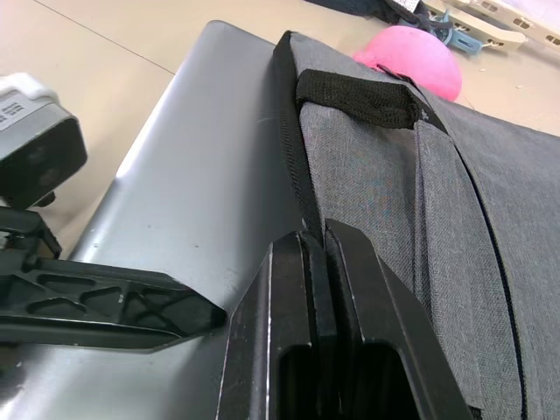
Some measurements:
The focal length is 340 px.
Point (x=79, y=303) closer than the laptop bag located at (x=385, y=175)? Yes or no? Yes
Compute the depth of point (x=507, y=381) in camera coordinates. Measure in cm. 9 cm
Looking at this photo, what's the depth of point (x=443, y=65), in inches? 12 in
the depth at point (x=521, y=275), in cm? 12 cm
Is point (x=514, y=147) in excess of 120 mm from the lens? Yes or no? Yes
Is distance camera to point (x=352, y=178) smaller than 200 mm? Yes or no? Yes
